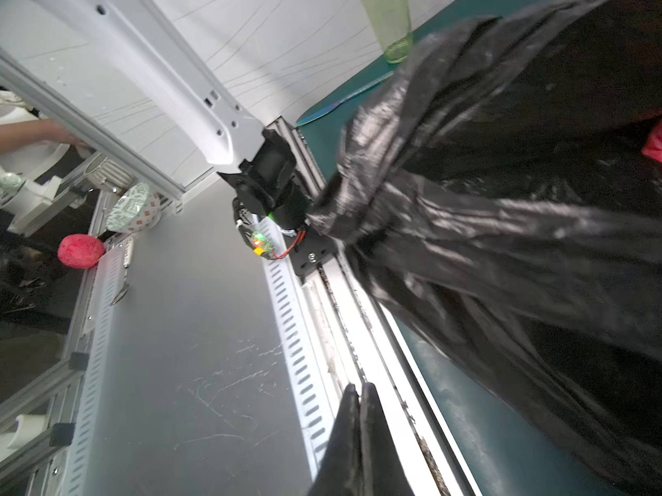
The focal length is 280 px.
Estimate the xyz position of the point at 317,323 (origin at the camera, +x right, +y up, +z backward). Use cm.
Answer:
(-1.5, -9.2, -36.6)

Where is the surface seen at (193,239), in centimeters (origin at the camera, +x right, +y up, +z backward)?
(-27.1, 1.7, -57.8)

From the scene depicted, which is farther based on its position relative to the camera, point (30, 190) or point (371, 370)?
point (30, 190)

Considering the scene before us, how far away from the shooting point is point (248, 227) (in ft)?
1.62

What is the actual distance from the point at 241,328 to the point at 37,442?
13.69 inches

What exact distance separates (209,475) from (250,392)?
8.8 cm

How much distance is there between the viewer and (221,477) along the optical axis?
32.7 cm

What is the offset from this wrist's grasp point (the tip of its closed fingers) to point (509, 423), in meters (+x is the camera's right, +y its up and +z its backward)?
(0.150, -0.094, -0.139)

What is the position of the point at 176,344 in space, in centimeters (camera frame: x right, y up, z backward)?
(-24.1, -14.2, -46.1)

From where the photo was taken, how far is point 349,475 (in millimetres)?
62

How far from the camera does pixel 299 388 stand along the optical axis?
0.34 m

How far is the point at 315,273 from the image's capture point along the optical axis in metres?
0.41

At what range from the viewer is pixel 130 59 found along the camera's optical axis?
23.9 cm

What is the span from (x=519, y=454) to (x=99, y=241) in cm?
87.6

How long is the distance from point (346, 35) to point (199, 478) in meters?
0.71

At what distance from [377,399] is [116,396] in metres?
0.54

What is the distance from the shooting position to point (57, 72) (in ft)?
1.63

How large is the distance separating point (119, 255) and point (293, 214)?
0.49 metres

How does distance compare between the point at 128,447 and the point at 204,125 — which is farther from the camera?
the point at 128,447

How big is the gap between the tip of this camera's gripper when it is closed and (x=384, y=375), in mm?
226

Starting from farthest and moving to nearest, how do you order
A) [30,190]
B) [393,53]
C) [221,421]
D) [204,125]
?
1. [30,190]
2. [393,53]
3. [221,421]
4. [204,125]

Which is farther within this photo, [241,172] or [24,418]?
[24,418]

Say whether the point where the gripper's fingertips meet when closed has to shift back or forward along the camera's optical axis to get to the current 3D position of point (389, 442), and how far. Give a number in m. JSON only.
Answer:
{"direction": "back", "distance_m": 0.025}

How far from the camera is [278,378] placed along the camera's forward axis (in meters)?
0.35

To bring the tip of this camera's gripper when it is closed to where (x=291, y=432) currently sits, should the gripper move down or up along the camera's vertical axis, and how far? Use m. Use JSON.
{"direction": "down", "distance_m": 0.142}

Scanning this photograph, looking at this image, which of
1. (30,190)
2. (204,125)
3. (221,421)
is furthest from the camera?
(30,190)

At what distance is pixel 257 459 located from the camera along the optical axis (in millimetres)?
318
